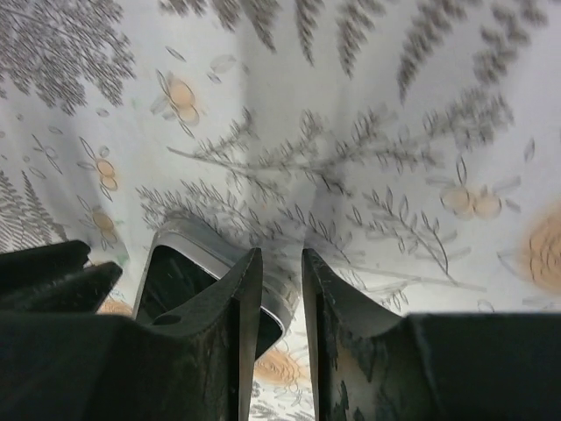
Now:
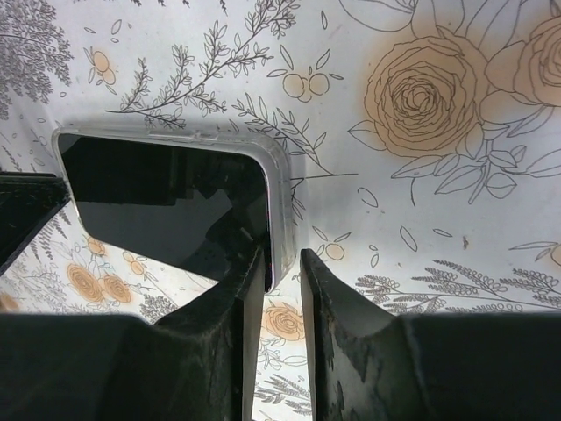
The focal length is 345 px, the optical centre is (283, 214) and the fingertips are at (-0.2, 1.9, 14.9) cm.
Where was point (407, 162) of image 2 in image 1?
[548, 295]
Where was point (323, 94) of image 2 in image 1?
[488, 217]
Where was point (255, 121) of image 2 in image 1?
[387, 217]
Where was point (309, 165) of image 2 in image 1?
[434, 270]
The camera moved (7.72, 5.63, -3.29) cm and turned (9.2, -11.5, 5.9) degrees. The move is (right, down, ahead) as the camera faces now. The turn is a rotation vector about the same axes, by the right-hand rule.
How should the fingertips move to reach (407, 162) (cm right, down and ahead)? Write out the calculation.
In image 1: (548, 295)
Lens distortion: small
Corrected for the turn = (548, 295) rotated by (-9.2, 11.5, -5.9) degrees = (713, 341)
Parallax in x = 713 - 407 = 306 px
Pixels from centre = 713 - 283 = 430 px
Depth = (focal length × move right - pixels from centre × move ahead) / parallax = (345 × 7.72 - 430 × (-3.29)) / 306 = (2663.4 - (-1414.7)) / 306 = 4078.1 / 306 = 13.3 cm
Right of the camera = (x - centre x) × depth / focal length = (407 - 283) × 13.3 / 345 = 4.8 cm
Down from the camera = (y - centre y) × depth / focal length = (162 - 214) × 13.3 / 345 = -2.0 cm
Offset = (right, down, depth) - fingertips = (4.8, -2.0, 13.3) - (-0.2, 1.9, 14.9) = (5.0, -3.9, -1.6) cm
If I closed now, would that point be between the fingertips? no
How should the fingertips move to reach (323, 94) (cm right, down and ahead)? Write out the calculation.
In image 1: (488, 217)
Lens distortion: small
Corrected for the turn = (488, 217) rotated by (-9.2, 11.5, -5.9) degrees = (601, 249)
Parallax in x = 601 - 323 = 278 px
Pixels from centre = 601 - 283 = 318 px
Depth = (focal length × move right - pixels from centre × move ahead) / parallax = (345 × 7.72 - 318 × (-3.29)) / 278 = (2663.4 - (-1046.22)) / 278 = 3709.62 / 278 = 13.3 cm
Right of the camera = (x - centre x) × depth / focal length = (323 - 283) × 13.3 / 345 = 1.5 cm
Down from the camera = (y - centre y) × depth / focal length = (94 - 214) × 13.3 / 345 = -4.6 cm
Offset = (right, down, depth) - fingertips = (1.5, -4.6, 13.3) - (-0.2, 1.9, 14.9) = (1.7, -6.5, -1.6) cm
If I closed now, would that point be between the fingertips? no
